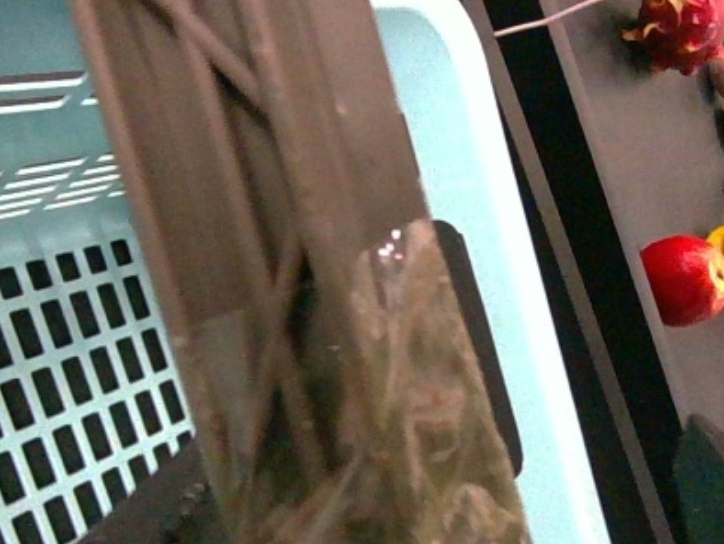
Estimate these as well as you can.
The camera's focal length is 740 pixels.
The point at [43, 276] is at a depth of 33.9 centimeters.
Out of the point at [190, 407] and the point at [504, 337], closest to the camera is the point at [190, 407].
The depth of the point at [572, 304] is 56.4 centimeters.
The camera is separated from the point at [19, 379] by 32.5 centimeters.
The estimated distance from the point at [19, 379] to the point at [190, 407] is 29.4 centimeters.
